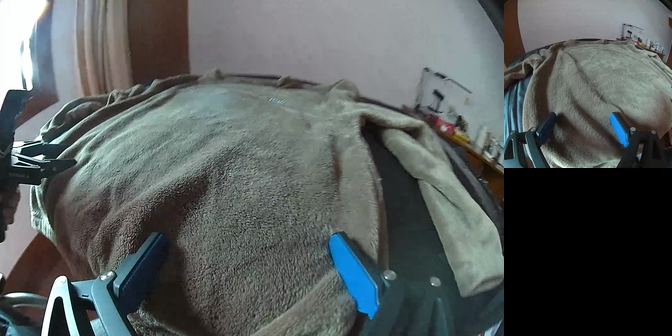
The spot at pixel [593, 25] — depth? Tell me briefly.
About 143 centimeters from the camera.
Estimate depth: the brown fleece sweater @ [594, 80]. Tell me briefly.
Depth: 18 centimeters.
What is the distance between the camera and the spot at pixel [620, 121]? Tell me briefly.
It's 8 centimeters away.
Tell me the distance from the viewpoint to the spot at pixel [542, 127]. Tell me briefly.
Estimated at 6 centimeters.
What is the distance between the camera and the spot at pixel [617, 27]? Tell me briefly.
Its depth is about 153 centimeters.
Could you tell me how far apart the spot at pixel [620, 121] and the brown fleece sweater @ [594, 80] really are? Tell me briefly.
roughly 11 centimeters
